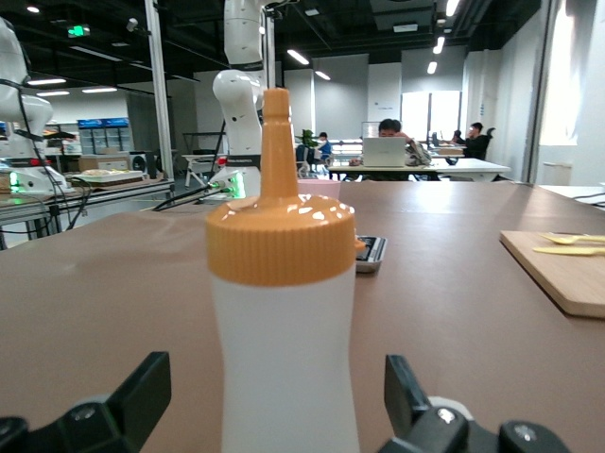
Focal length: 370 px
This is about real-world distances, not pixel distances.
The direct distance between pixel (101, 394) and pixel (367, 310) works out to 10.2 inches.
Going straight from pixel (187, 430) to pixel (242, 45) covers 42.2 inches.
Weighing pixel (128, 303) against pixel (189, 386) for camera distance, the nearer is pixel (189, 386).
In this image, the depth of pixel (367, 310) is roughly 15.8 inches.
The distance between the lens and pixel (242, 45) is 42.0 inches.
